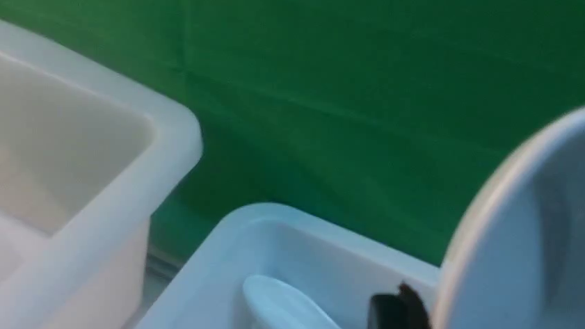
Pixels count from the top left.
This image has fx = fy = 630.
Input: Please compare point (219, 242) and point (14, 325) and say which is nearer to the camera.
1. point (219, 242)
2. point (14, 325)
Output: 2
Input: I need the depth offset of point (251, 91) relative to point (575, 71), please.
1. 42 millimeters
2. 80 millimeters
3. 22 millimeters
Output: 2
Input: How far does the camera sit from point (340, 103)?
1. 132 millimeters
2. 202 millimeters
3. 309 millimeters
Output: 3
